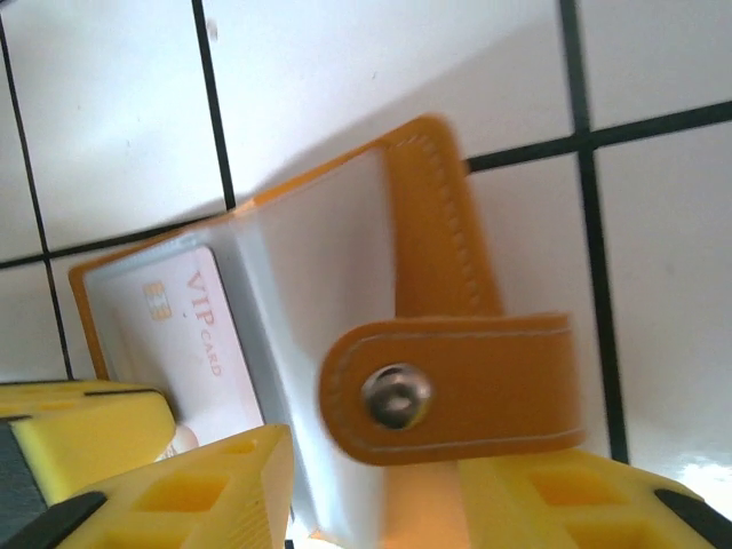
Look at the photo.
I want to know how far the point at [259, 296] is from the camera.
[A] 9.4 in
[B] 35.0 in
[C] 18.1 in
[D] 4.9 in
[D] 4.9 in
The point at [190, 227] is how far from the camera?
[A] 1.7 in
[B] 3.9 in
[C] 2.5 in
[D] 5.8 in
[D] 5.8 in
checking depth order, the point at [476, 198] or the point at [275, 459] nearer the camera?
[A] the point at [476, 198]
[B] the point at [275, 459]
[B] the point at [275, 459]
Find the depth of the point at [701, 232].
[A] 1.3 in
[B] 3.6 in
[C] 2.2 in
[B] 3.6 in
